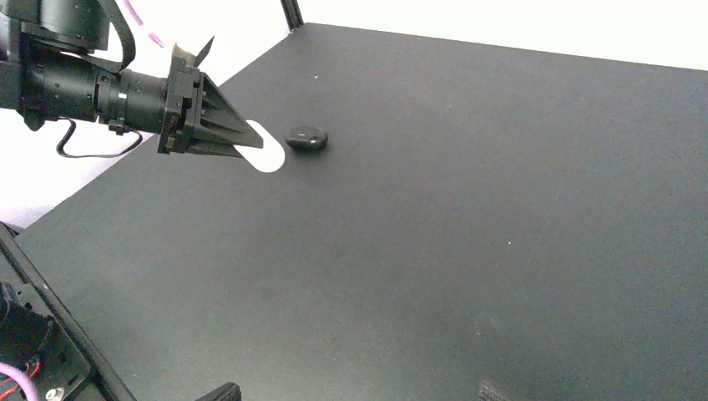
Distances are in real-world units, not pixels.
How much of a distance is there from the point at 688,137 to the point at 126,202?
0.747 metres

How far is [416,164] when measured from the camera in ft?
1.553

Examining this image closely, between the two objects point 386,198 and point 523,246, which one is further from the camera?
point 386,198

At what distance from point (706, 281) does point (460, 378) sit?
0.757 ft

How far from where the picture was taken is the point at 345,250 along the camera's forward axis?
0.408 m

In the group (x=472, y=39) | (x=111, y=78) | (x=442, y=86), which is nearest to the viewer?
(x=111, y=78)

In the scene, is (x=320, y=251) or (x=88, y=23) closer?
(x=88, y=23)

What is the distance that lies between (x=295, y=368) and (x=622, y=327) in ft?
0.937

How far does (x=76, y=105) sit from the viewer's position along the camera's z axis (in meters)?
0.311

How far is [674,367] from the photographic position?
0.276m

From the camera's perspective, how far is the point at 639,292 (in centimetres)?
31.5

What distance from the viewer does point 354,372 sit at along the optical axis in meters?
0.320

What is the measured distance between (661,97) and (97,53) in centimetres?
72.4

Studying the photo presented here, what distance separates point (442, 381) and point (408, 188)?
22.3 cm

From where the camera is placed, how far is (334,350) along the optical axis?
1.103 ft

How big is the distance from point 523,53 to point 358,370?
21.89 inches

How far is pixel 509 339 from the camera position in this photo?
1.024 ft

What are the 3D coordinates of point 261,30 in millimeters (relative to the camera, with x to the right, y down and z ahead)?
(-207, -401, 843)

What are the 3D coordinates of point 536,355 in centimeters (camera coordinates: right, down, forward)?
(15.6, 12.8, 30.0)

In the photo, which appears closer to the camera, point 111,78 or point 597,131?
point 111,78

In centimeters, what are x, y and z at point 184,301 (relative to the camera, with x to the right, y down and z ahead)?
(-18.7, 11.2, 40.5)

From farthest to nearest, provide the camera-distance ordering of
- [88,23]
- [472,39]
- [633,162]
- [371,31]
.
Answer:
1. [371,31]
2. [472,39]
3. [633,162]
4. [88,23]

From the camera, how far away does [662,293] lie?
311 millimetres
